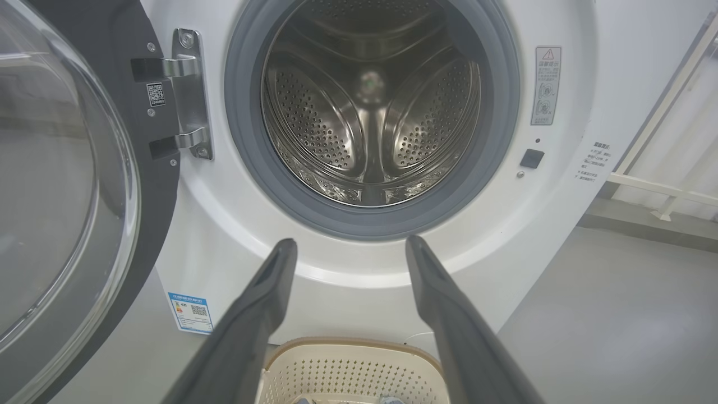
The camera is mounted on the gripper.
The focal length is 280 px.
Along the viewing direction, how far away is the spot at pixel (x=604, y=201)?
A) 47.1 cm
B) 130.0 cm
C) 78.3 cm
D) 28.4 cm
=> B
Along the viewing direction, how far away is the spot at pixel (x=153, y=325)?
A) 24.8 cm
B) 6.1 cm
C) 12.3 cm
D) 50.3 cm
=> D
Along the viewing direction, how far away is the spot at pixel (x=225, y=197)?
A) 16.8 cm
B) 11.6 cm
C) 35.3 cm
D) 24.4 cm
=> C
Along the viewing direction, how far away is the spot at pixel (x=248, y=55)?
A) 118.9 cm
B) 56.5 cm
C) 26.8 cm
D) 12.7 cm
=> C
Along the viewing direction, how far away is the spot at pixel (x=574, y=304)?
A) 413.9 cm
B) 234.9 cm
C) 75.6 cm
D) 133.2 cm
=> C
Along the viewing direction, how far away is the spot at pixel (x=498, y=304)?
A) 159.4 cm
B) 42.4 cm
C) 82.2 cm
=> B
